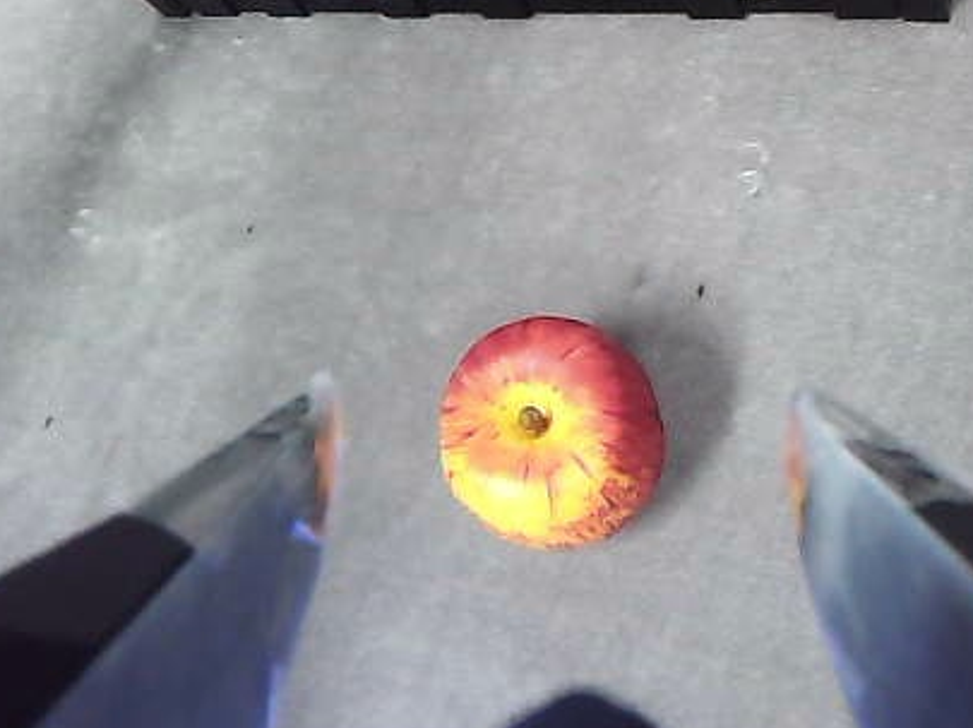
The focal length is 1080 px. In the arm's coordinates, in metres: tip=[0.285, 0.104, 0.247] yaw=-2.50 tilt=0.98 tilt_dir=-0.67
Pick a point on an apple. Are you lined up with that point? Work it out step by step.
Apple: at (551, 428)
Spot straight below the gripper: (829, 697)
Gap right in the picture: about -0.066 m
Gap up in the picture: about 0.068 m
Picture right, in the arm's axes = (cos(yaw), sin(yaw)) = (cos(-2.50), sin(-2.50)) = (-0.801, -0.598)
Picture up, in the arm's axes = (-sin(yaw), cos(yaw)) = (0.598, -0.801)
Move = gap right * picture right + gap up * picture up = -0.066 * (-0.801, -0.598) + 0.068 * (0.598, -0.801) = (0.094, -0.015) m
Target = tip + move = (0.285, 0.104) + (0.094, -0.015) = (0.379, 0.089) m
Distance to move = sqrt(0.094^2 + (-0.015)^2) = 0.095 m
Lined up (within 0.02 m)? 0.095 >= 0.02, so no
